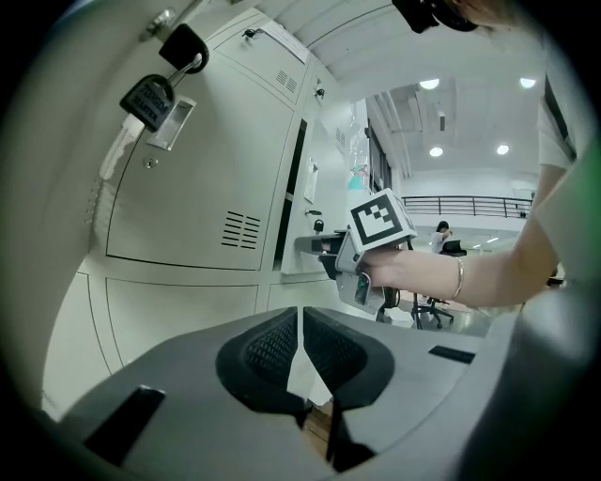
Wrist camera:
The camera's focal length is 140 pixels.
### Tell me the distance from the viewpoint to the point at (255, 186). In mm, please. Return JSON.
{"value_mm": 269}

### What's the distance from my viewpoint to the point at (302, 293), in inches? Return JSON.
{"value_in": 15.2}

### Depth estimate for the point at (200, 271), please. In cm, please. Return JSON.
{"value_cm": 20.5}

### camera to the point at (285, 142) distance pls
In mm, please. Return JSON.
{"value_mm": 311}

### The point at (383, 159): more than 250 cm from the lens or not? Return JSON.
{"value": true}

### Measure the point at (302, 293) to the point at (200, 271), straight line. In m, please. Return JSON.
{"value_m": 0.269}

